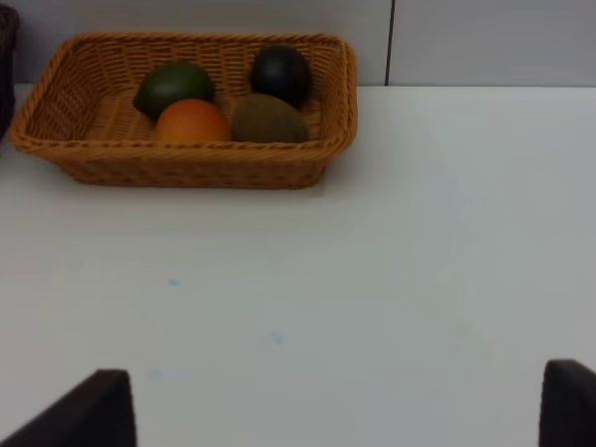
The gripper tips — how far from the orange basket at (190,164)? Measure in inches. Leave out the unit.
14.6
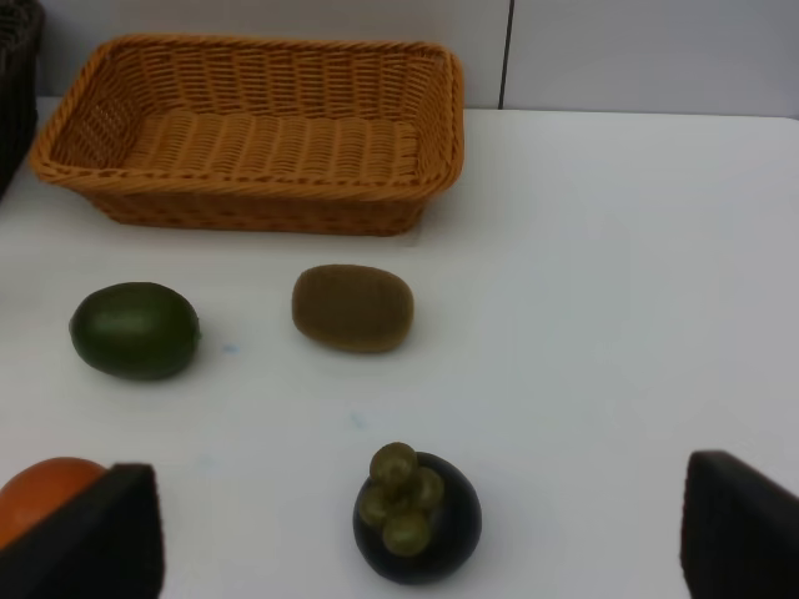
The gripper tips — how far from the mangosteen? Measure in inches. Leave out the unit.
9.4
